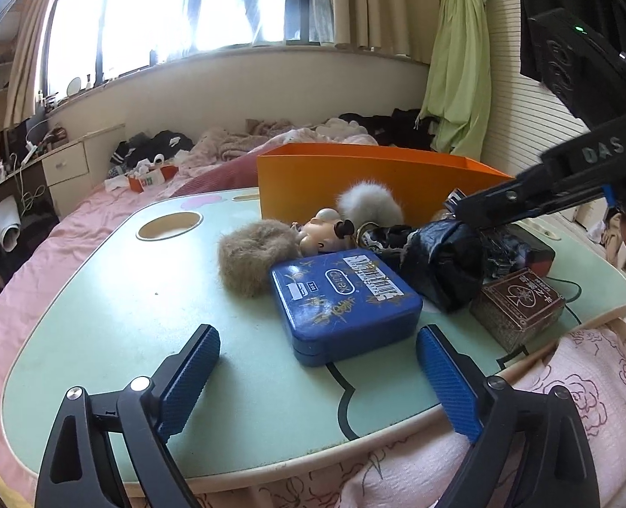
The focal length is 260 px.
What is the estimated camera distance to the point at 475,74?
0.73 m

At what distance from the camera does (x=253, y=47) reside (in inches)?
42.24

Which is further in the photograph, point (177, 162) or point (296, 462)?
point (177, 162)

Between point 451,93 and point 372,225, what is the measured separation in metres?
1.09

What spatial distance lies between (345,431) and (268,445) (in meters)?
0.03

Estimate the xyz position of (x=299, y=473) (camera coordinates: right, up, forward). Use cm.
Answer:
(-0.5, -7.7, 6.9)

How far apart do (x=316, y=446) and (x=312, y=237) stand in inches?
5.16

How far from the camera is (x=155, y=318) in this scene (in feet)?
0.44

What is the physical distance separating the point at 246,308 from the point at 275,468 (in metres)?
0.09

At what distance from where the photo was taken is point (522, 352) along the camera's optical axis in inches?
4.02

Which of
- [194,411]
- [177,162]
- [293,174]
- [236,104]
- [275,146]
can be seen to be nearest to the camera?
[194,411]

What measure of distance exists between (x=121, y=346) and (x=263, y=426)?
0.09m

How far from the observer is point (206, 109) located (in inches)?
46.88

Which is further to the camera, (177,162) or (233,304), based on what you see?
(177,162)

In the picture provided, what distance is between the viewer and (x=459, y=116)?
0.86m

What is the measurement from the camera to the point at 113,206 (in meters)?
0.80

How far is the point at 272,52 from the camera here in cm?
109.4

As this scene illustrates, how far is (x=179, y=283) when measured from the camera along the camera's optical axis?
0.549 ft

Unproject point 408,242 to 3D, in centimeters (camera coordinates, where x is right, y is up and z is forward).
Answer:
(5.6, 0.7, 14.8)

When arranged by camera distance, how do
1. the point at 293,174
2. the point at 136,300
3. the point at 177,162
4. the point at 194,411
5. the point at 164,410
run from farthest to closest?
the point at 177,162 > the point at 293,174 > the point at 136,300 > the point at 194,411 > the point at 164,410

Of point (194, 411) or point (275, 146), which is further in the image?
point (275, 146)

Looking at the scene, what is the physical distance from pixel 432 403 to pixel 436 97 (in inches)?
48.73

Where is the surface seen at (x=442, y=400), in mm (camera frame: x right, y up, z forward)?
(49, -55, 80)
